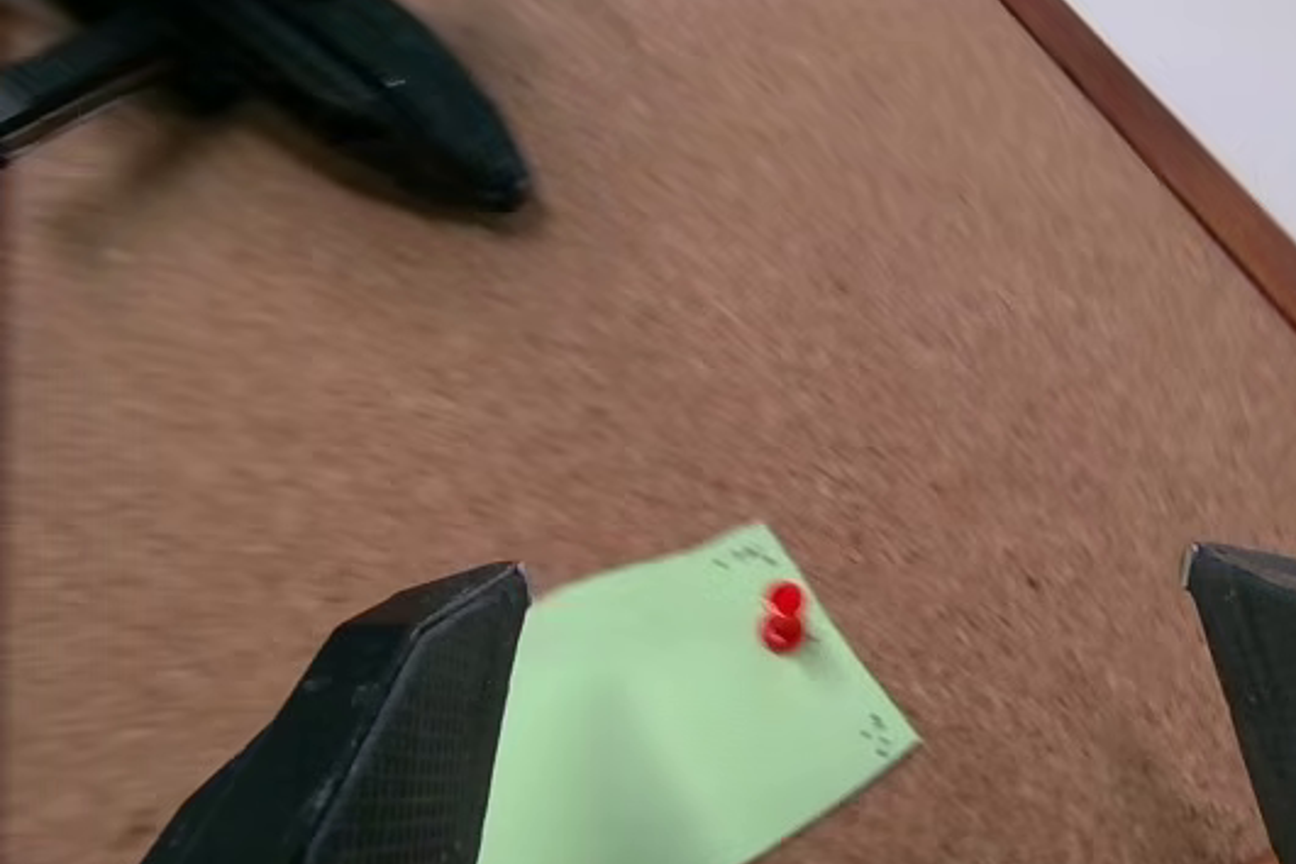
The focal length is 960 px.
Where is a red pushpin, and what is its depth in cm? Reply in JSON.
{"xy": [782, 616], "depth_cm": 16.4}
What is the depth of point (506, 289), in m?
0.201
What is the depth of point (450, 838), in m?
0.082
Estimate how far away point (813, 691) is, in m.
0.160
